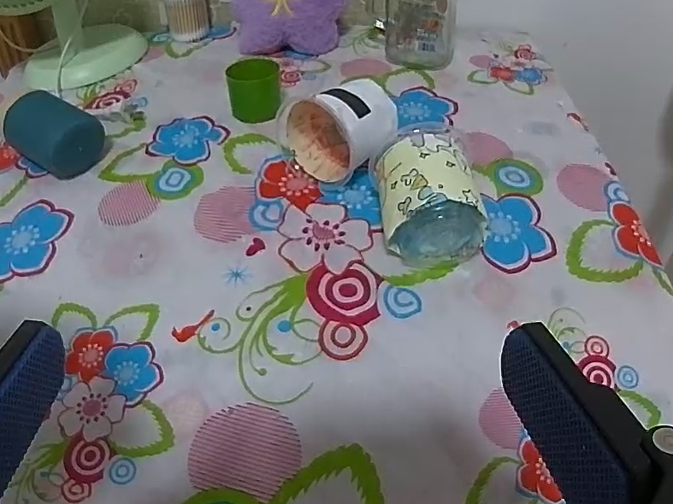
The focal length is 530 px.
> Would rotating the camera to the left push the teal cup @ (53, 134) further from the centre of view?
No
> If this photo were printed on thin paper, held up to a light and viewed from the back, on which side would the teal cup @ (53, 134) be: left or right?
Right
